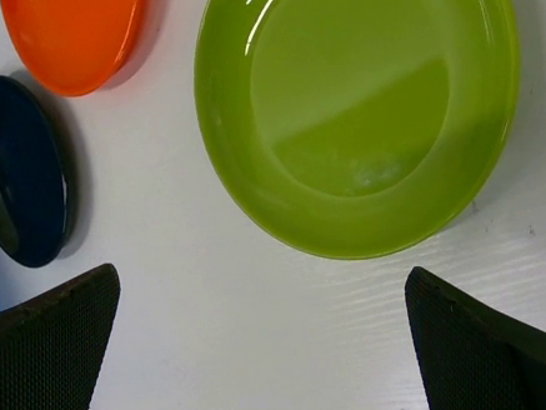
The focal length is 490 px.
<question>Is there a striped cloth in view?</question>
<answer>No.</answer>
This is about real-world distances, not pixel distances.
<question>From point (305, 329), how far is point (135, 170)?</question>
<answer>15.0 cm.</answer>
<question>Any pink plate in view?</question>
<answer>No.</answer>
